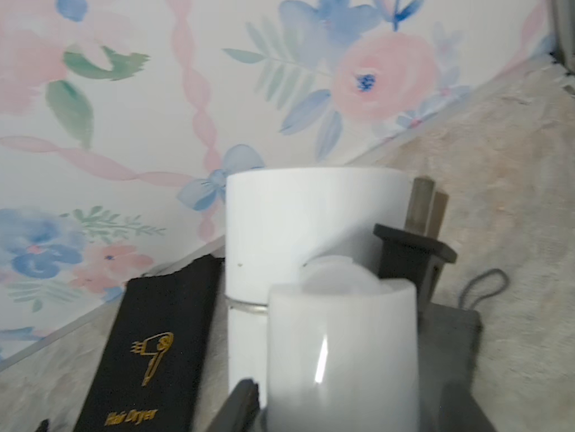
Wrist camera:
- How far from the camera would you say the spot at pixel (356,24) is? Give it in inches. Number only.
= 15.6
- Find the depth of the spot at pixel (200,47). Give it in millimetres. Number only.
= 417
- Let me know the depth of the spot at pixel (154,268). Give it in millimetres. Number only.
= 653
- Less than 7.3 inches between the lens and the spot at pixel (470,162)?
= no
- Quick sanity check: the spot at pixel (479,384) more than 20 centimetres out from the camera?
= yes
